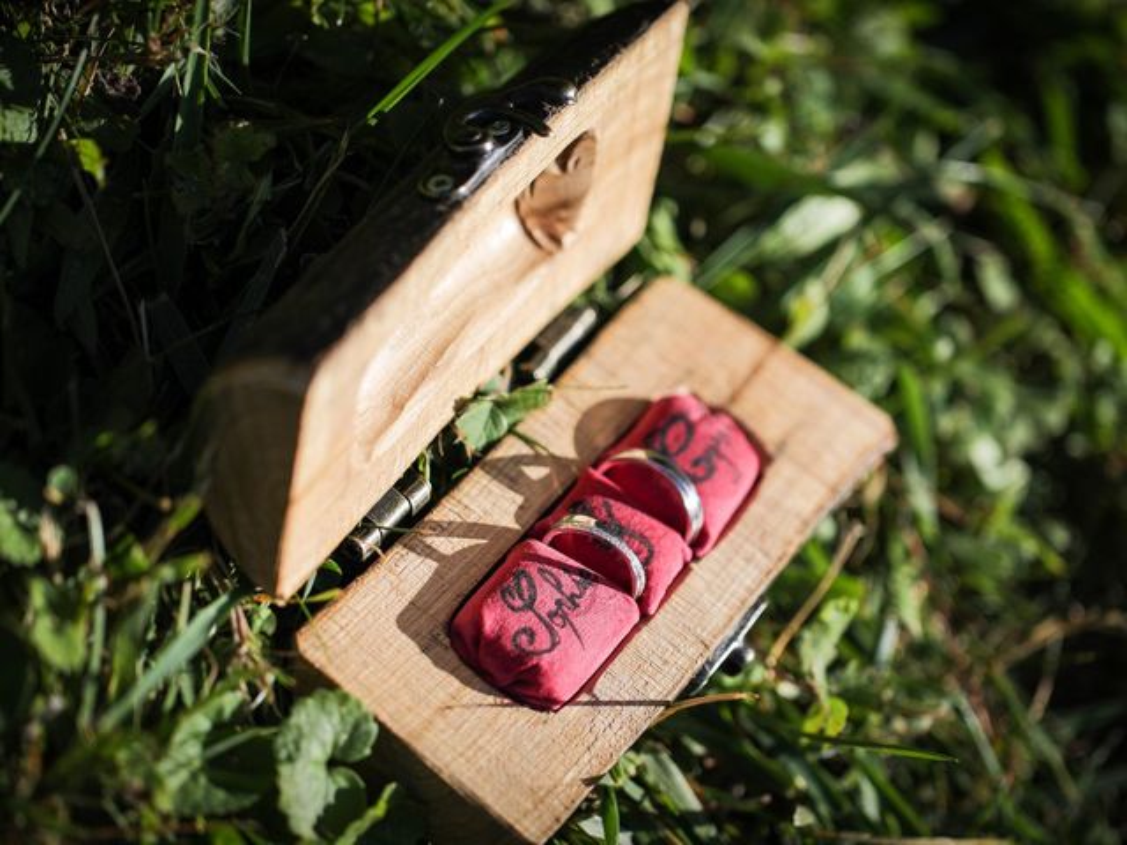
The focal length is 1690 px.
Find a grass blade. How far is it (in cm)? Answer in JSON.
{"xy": [171, 657], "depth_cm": 31.4}
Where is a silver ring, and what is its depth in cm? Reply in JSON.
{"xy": [603, 537], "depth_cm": 33.8}
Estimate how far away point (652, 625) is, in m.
0.350
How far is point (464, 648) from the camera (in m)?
0.335
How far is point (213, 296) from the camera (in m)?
0.358
